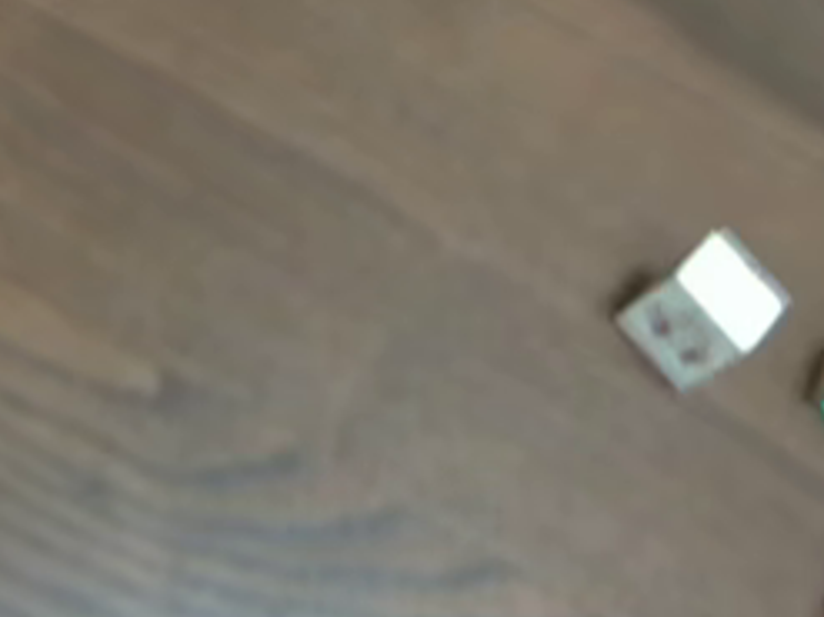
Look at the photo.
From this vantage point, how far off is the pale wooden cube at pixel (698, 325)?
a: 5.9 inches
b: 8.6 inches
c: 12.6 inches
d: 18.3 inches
c
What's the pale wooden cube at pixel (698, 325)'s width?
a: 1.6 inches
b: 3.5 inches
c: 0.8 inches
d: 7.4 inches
a
